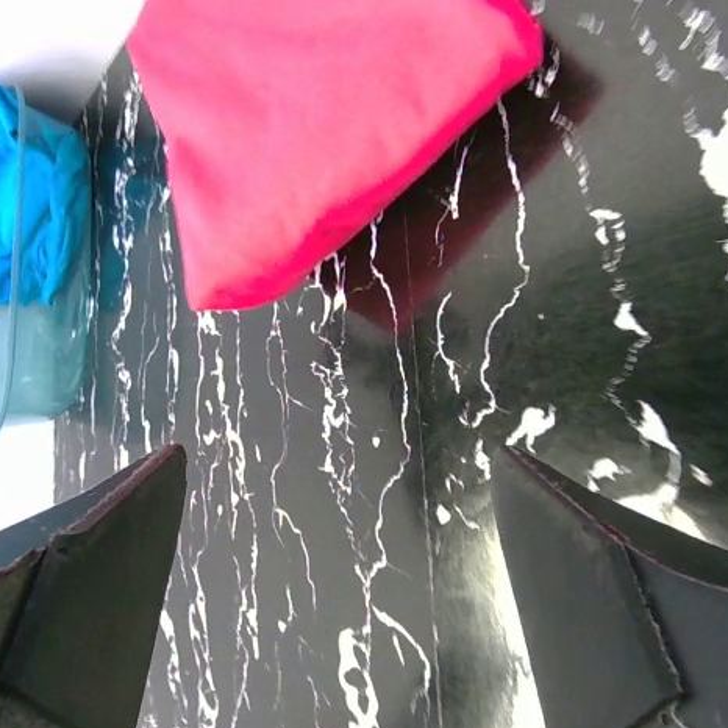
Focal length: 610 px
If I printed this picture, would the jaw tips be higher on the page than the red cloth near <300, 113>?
No.

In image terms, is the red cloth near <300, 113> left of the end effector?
yes

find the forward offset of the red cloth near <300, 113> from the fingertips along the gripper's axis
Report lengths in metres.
The red cloth near <300, 113>: 0.167 metres.

